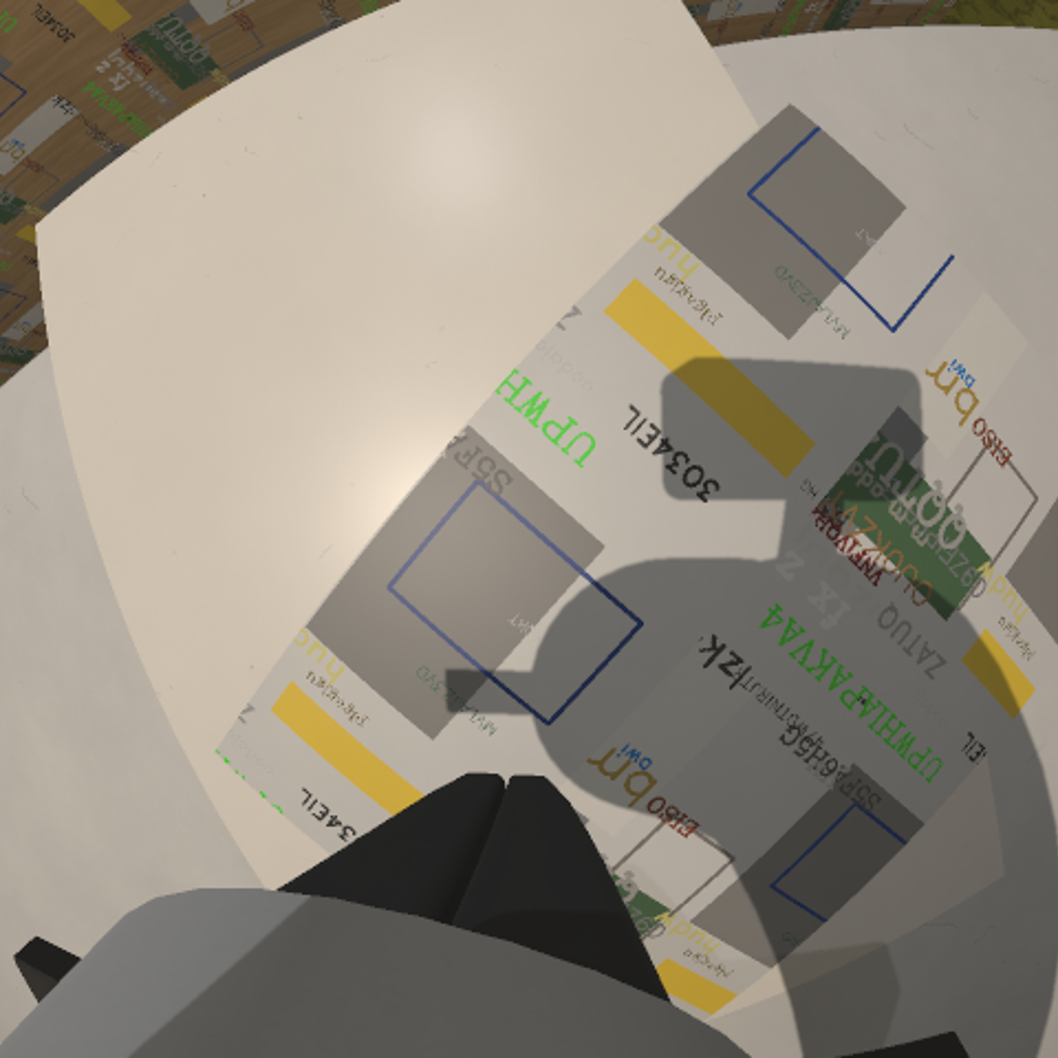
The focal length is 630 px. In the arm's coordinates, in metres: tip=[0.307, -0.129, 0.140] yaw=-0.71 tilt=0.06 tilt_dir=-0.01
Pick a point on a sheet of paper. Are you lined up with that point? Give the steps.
Sheet of paper: at (719, 569)
Going straight down, the gripper lands at: (534, 683)
Offset right in the picture ≈ 0.054 m
Offset up in the picture ≈ 0.035 m
Picture right, in the arm's axes = (cos(yaw), sin(yaw)) = (cos(-0.71), sin(-0.71)) = (0.758, -0.652)
Picture up, in the arm's axes = (-sin(yaw), cos(yaw)) = (0.652, 0.758)
Move = offset right × picture right + offset up × picture up = 0.054 × (0.758, -0.652) + 0.035 × (0.652, 0.758) = (0.064, -0.009) m
Goal = tip + move = (0.307, -0.129) + (0.064, -0.009) = (0.371, -0.138) m
Length of the move = √(0.064² + (-0.009)²) = 0.065 m
Lined up (within 0.02 m)? 0.065 ≥ 0.02, so no
